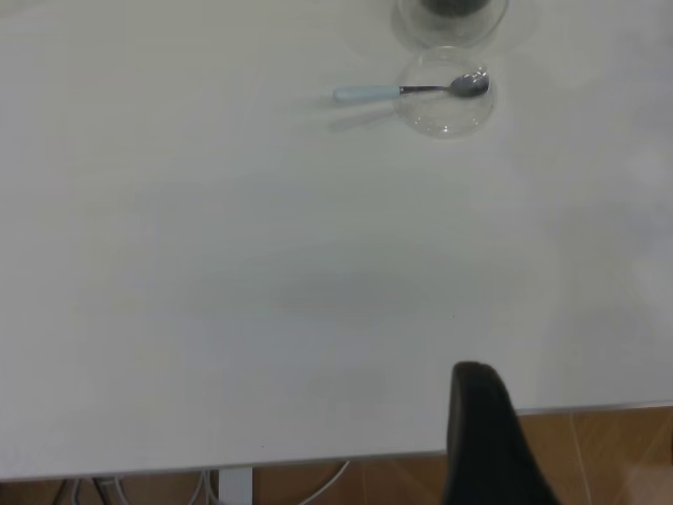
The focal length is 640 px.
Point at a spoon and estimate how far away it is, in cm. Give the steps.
Pixel: (470, 84)
Edges: (337, 101), (489, 81)
Apparent size = sqrt((489 - 337)**2 + (101 - 81)**2) = 153 px
Actual size ~ 13.6 cm
Depth = focal length * actual size / apparent size = 640 * 13.6 / 153 = 56.9 cm
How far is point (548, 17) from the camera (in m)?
0.61
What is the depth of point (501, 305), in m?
0.49
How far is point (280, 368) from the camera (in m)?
0.47
